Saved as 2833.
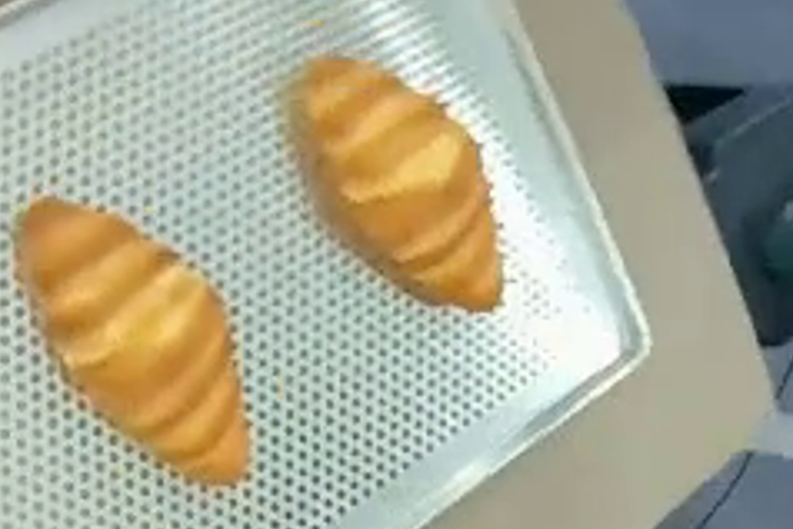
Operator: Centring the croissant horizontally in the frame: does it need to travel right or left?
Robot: Right.
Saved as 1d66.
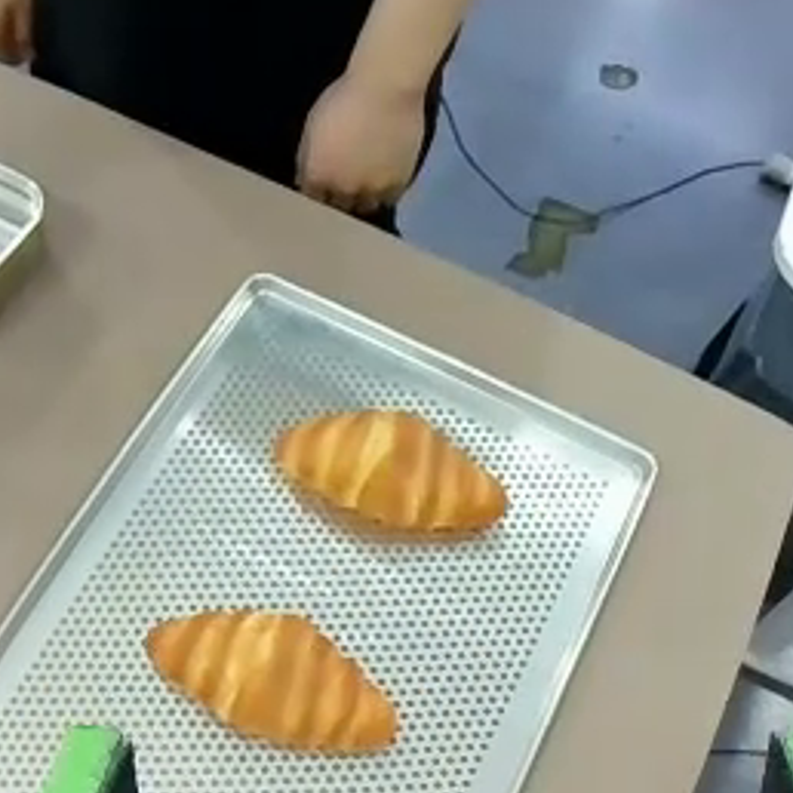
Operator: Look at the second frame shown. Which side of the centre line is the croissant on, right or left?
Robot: Left.
